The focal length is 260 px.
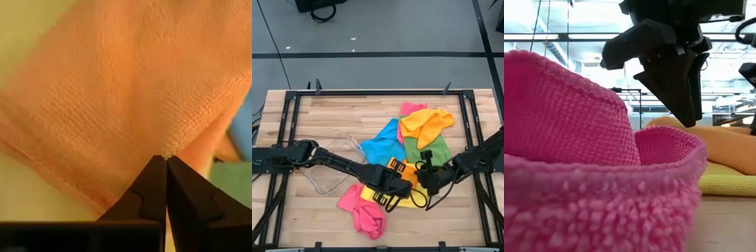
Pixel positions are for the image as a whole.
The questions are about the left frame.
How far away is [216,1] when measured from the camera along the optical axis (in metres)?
0.127

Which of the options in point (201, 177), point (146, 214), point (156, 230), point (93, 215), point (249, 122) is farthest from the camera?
point (249, 122)

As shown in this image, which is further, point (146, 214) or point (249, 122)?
point (249, 122)

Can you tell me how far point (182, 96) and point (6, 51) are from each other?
95 millimetres

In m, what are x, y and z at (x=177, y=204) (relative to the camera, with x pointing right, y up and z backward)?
(0.017, -0.026, -0.085)

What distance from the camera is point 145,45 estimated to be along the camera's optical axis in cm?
12.3

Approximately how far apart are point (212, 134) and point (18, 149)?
0.090 metres

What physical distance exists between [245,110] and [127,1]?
4.46 inches

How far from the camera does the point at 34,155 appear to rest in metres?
0.119

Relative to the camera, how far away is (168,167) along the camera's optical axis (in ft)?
0.308

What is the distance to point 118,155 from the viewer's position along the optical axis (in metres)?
0.112

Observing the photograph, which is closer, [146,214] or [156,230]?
[156,230]

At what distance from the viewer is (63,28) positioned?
0.120m

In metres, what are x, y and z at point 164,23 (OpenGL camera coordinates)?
(0.019, 0.049, -0.125)

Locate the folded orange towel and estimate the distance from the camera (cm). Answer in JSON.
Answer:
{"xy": [146, 79], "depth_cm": 12.0}

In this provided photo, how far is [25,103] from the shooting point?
11.0cm

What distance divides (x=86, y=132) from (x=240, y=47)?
3.28 inches

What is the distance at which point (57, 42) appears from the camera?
0.118 metres
